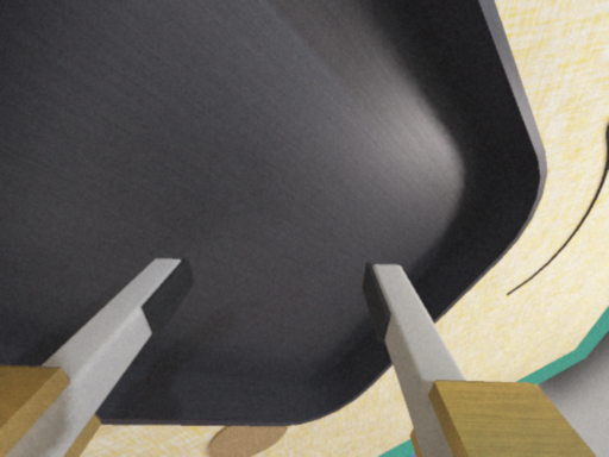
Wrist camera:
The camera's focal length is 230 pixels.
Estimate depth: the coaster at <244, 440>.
approximately 262 millimetres

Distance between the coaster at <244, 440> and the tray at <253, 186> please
approximately 298 millimetres

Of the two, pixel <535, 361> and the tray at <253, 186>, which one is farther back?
pixel <535, 361>

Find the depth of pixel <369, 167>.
approximately 152 millimetres

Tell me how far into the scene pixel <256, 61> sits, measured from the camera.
approximately 108 millimetres

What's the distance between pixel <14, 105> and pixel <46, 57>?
approximately 23 millimetres

